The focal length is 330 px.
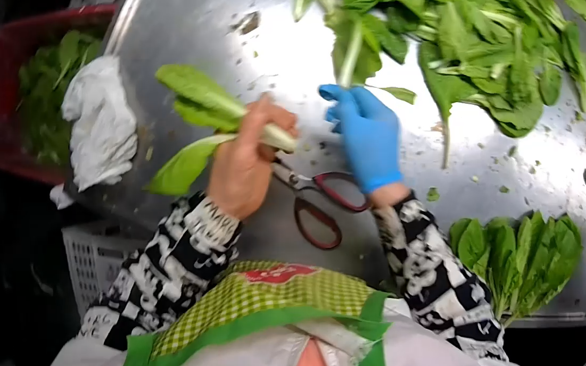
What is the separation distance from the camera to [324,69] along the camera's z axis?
487 mm

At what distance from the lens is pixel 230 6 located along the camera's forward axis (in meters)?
0.496

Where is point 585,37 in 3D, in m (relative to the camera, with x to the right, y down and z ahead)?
(0.633, -0.285, 0.442)

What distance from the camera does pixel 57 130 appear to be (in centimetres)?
79.0

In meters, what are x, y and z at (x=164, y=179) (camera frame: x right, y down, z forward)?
(-0.127, -0.001, 0.306)

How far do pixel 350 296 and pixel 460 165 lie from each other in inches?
11.93

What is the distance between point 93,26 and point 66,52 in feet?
0.455

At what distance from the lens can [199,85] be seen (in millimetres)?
310

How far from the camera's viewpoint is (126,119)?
0.495 metres

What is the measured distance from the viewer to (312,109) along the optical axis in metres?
0.491

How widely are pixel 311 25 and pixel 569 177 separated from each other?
22.30 inches

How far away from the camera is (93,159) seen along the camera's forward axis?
464 mm

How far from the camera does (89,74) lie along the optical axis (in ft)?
1.546

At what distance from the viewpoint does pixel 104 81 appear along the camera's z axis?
47.7cm

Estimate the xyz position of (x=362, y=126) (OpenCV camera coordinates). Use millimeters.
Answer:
(71, -57, 326)

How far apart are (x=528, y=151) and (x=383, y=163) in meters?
0.348

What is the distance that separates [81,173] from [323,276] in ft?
1.385

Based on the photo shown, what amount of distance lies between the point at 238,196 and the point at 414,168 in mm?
298
